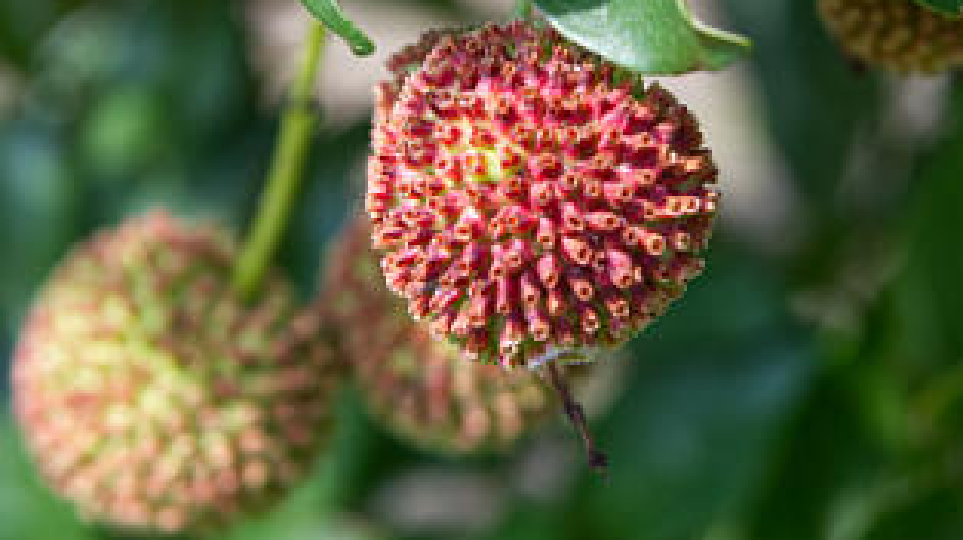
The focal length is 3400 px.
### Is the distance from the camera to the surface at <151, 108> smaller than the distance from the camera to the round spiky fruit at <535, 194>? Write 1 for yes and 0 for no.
0

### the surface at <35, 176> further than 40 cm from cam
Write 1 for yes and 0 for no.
0

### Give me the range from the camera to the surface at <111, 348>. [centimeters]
The depth is 22.6 cm.

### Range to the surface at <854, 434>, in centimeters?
That's 29.1 cm.

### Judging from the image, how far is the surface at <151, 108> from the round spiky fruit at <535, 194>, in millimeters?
Estimated: 152 mm.

